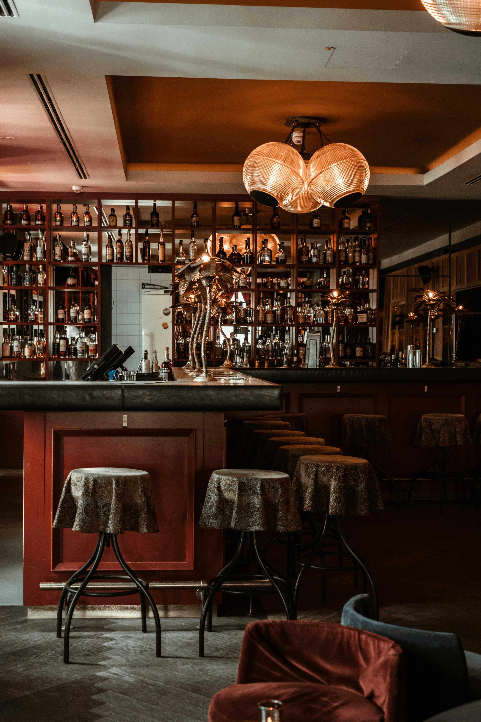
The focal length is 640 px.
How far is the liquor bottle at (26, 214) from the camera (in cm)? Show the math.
Edges: (25, 203), (26, 225)
Physical size ≈ 24.4 cm
Apparent size = √((26 - 25)² + (225 - 203)²) = 22 px
Depth = focal length · physical size / apparent size = 640 · 24.4 / 22 = 709.8 cm
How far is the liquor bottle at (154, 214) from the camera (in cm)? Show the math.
Edges: (154, 201), (154, 227)
Physical size ≈ 30.2 cm
Apparent size = 227 - 201 = 26 px
Depth = focal length · physical size / apparent size = 640 · 30.2 / 26 = 743.4 cm
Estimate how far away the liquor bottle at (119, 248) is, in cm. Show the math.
Edges: (119, 229), (119, 262)
Physical size ≈ 37.6 cm
Apparent size = 262 - 229 = 33 px
Depth = focal length · physical size / apparent size = 640 · 37.6 / 33 = 729.2 cm
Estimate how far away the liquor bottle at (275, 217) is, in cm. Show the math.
Edges: (275, 206), (275, 228)
Physical size ≈ 24.7 cm
Apparent size = 228 - 206 = 22 px
Depth = focal length · physical size / apparent size = 640 · 24.7 / 22 = 718.5 cm
